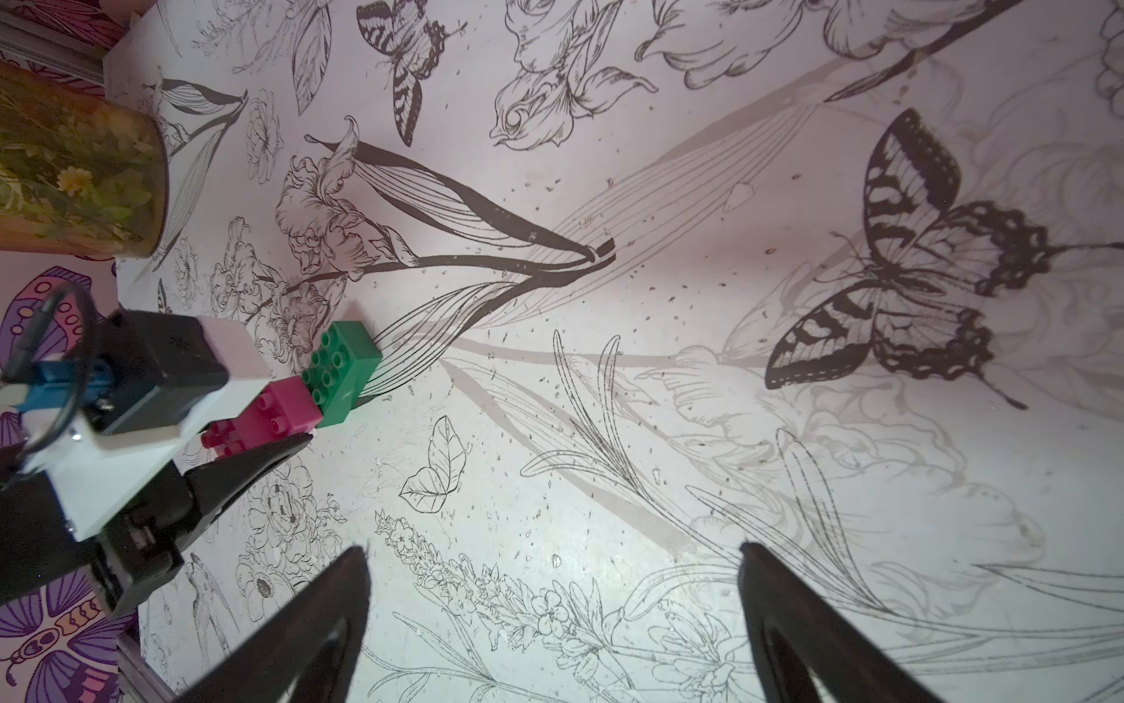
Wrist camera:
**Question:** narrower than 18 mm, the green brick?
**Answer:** No

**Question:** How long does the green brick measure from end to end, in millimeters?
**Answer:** 55 mm

